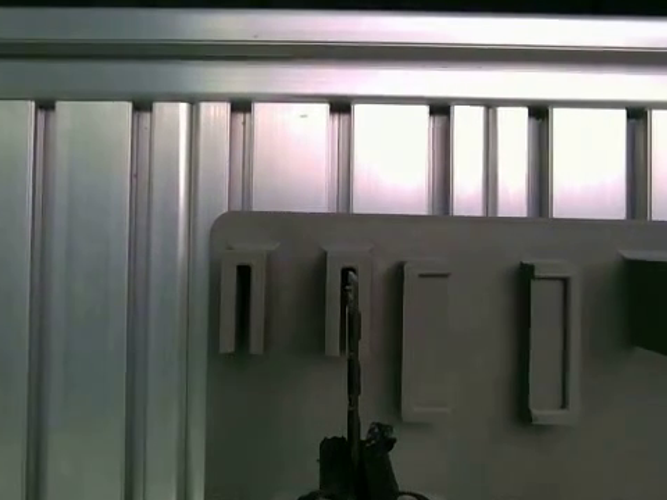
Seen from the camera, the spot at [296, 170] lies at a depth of 22 cm.
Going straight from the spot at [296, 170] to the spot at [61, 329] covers 11 cm.
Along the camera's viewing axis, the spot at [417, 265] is 20 cm out.
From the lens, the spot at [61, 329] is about 21 cm away.
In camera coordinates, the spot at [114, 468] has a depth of 22 cm.
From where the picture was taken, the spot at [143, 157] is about 22 cm away.
